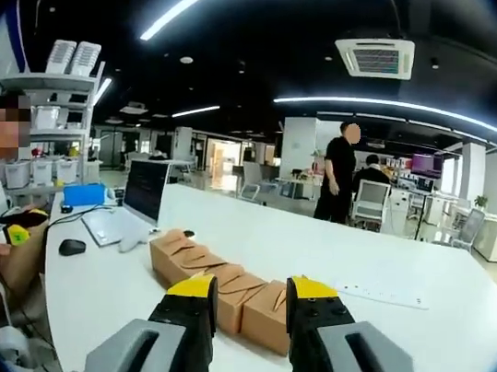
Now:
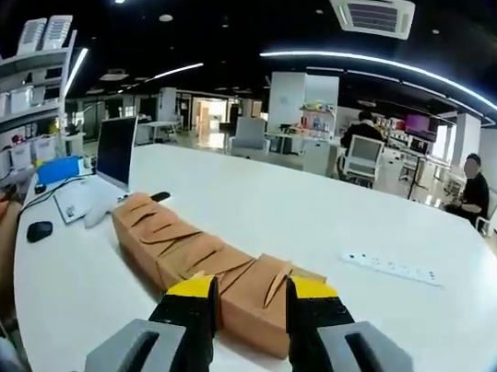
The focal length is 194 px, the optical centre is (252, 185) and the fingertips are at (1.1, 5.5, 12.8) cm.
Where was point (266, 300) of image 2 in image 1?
[275, 306]
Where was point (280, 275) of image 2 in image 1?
[286, 287]
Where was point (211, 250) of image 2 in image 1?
[236, 275]
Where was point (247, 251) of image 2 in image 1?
[262, 278]
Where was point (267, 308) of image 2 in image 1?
[276, 312]
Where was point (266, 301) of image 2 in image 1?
[275, 307]
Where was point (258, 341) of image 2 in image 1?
[269, 342]
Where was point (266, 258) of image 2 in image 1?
[276, 282]
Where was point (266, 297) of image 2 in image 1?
[275, 305]
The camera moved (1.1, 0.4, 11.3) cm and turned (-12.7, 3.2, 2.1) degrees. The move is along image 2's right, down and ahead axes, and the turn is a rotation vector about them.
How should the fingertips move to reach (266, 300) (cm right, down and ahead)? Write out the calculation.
Match in image 1: (275, 306)
Lens distortion: too large to triangulate
Estimated depth ≈ 17.9 cm
Right of the camera ≈ 1.4 cm
Down from the camera ≈ 12.3 cm
From the fingertips = (right, down, depth) − fingertips = (1.4, 12.3, 17.9) − (1.1, 5.5, 12.8) = (0.3, 6.8, 5.1) cm
Would closing now pinch that exact spot? no
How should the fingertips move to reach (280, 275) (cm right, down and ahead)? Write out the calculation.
Match in image 1: (286, 287)
Lens distortion: too large to triangulate
Estimated depth ≈ 20.7 cm
Right of the camera ≈ 3.3 cm
Down from the camera ≈ 10.6 cm
From the fingertips = (right, down, depth) − fingertips = (3.3, 10.6, 20.7) − (1.1, 5.5, 12.8) = (2.2, 5.1, 7.9) cm
Would closing now pinch that exact spot? no
